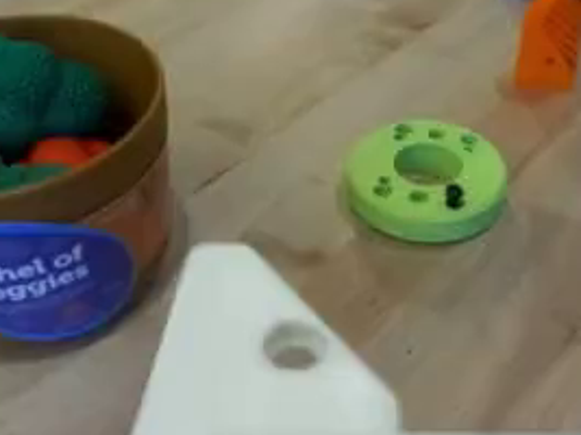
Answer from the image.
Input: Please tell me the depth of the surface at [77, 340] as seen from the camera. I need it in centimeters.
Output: 37.2 centimeters or so.
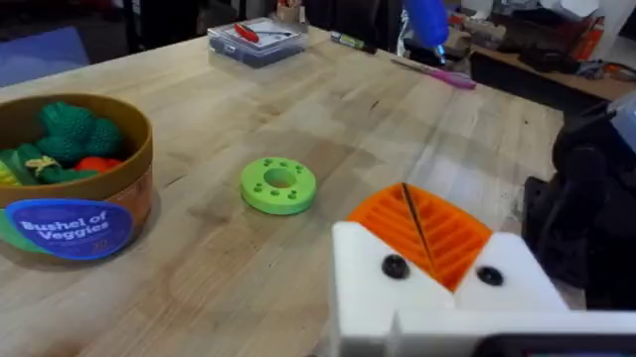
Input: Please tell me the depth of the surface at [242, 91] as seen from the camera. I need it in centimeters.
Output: 62.5 centimeters or so.
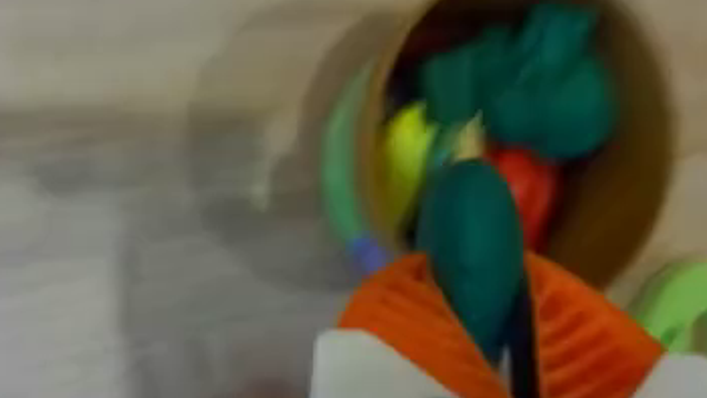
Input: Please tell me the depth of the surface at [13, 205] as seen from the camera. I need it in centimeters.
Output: 31.3 centimeters or so.
